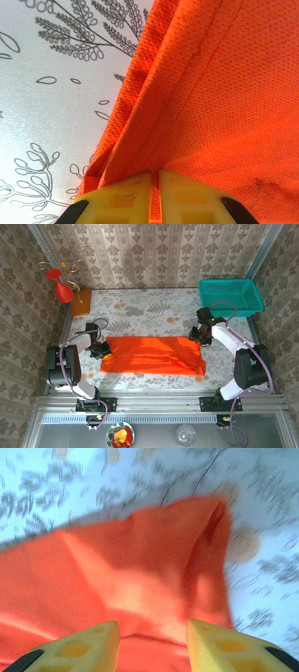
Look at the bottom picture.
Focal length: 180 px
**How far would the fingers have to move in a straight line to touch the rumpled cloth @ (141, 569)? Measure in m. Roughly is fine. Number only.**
0.04

